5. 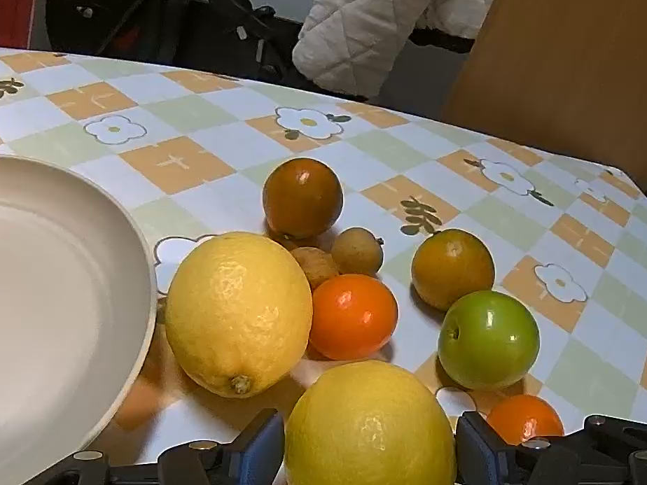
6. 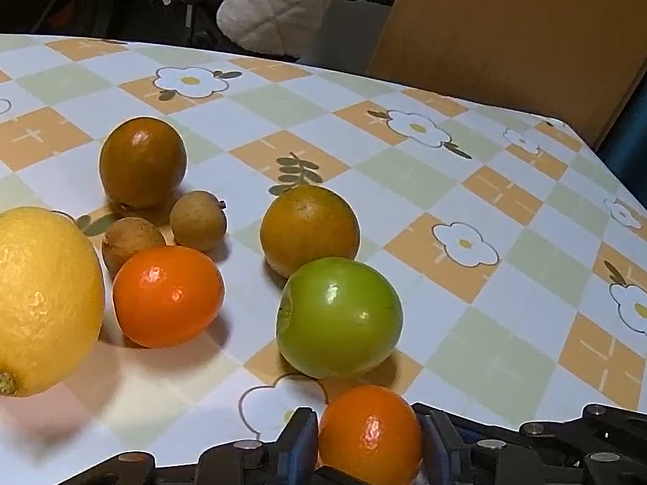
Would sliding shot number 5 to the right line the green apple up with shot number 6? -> no
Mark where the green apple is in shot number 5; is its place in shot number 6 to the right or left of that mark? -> left
